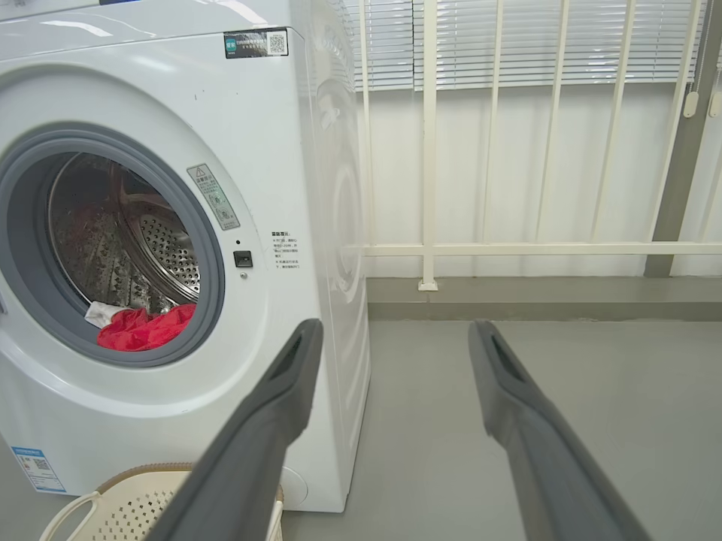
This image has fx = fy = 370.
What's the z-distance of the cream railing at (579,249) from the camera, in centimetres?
Estimated at 116 centimetres.
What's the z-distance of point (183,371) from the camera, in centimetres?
Estimated at 52 centimetres.
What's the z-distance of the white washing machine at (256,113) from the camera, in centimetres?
Estimated at 37 centimetres.
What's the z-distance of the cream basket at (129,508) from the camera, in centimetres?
Estimated at 53 centimetres.
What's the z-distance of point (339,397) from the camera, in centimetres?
Estimated at 54 centimetres.
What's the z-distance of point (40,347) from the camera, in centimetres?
Estimated at 53 centimetres.
